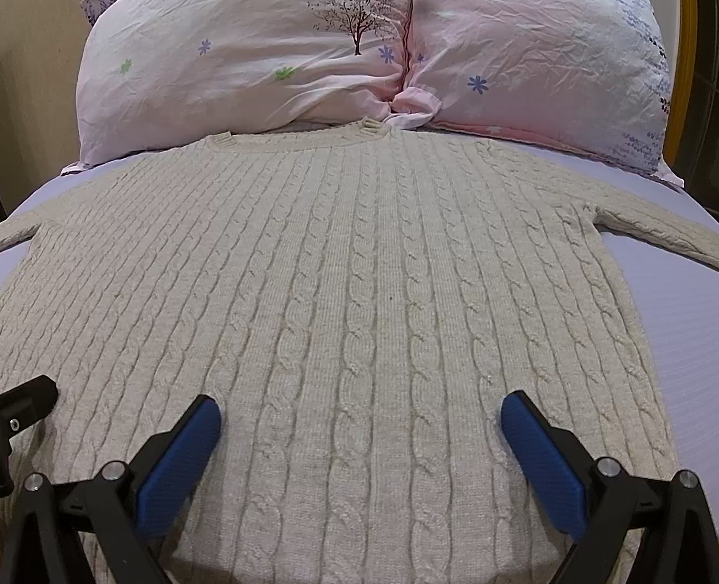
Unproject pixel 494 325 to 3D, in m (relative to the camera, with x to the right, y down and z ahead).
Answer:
(0.060, 0.014, 0.143)

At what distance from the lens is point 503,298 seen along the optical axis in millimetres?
155

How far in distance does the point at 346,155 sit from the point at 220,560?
0.309 m

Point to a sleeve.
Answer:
(693, 256)

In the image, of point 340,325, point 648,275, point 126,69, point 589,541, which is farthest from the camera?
point 126,69

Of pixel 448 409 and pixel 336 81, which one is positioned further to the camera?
pixel 336 81

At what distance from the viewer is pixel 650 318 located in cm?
14.8

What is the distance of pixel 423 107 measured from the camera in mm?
368

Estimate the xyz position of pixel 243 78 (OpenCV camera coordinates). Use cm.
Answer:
(-13.9, -25.8, 32.7)

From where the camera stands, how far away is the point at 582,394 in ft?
0.367

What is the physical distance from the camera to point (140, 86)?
0.312m

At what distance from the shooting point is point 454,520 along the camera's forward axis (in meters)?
0.083

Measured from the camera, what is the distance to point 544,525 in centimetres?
7.7

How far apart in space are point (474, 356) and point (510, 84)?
0.375 m

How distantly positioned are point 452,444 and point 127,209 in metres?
0.304

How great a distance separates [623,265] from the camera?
18.8cm

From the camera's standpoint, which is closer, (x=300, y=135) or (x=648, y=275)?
(x=648, y=275)

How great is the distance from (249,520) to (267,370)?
0.192 ft
